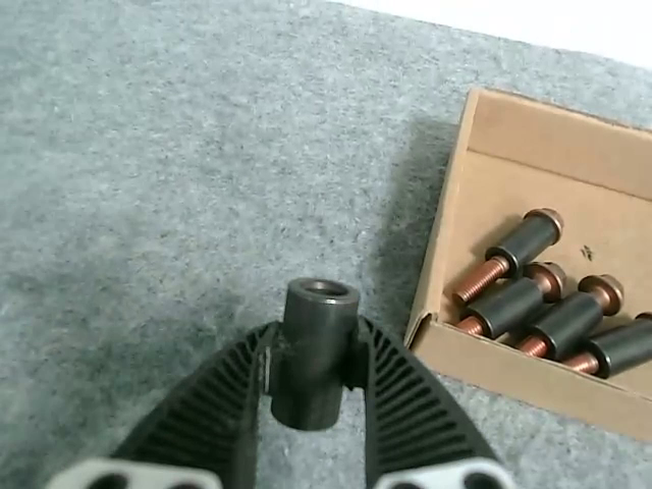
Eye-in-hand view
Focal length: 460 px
Query: Tell which is farther away: the black sleeve at (321, 306) or the box at (448, 223).
Options: the box | the black sleeve
Result: the box
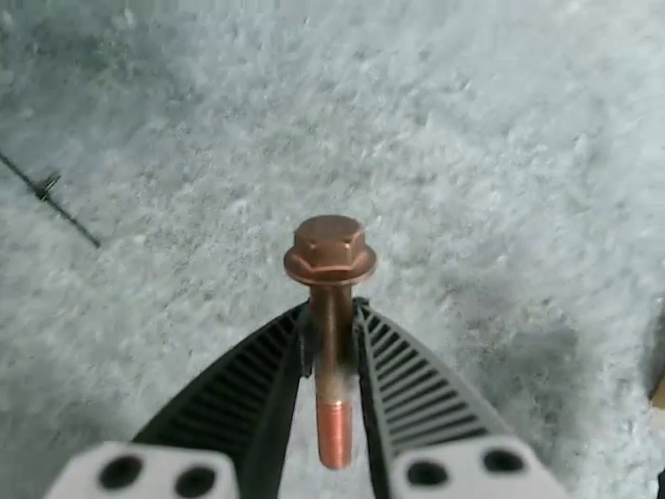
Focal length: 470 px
Query: Tell which is farther away: the copper bolt at (330, 255) or the spot at pixel (110, 418).
Options: the spot at pixel (110, 418) | the copper bolt at (330, 255)
Result: the spot at pixel (110, 418)
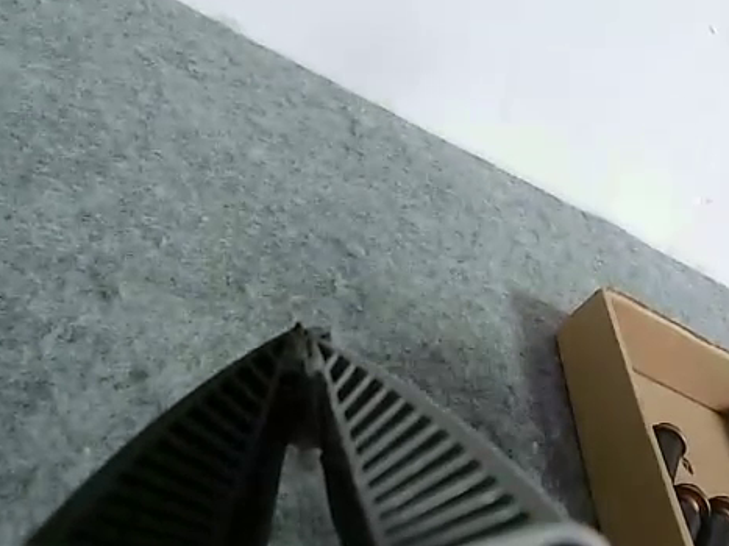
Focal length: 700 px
Query: Tell which is farther away: the cardboard box at (611, 420) or the spot at pixel (455, 226).
Options: the cardboard box at (611, 420) | the spot at pixel (455, 226)
Result: the spot at pixel (455, 226)
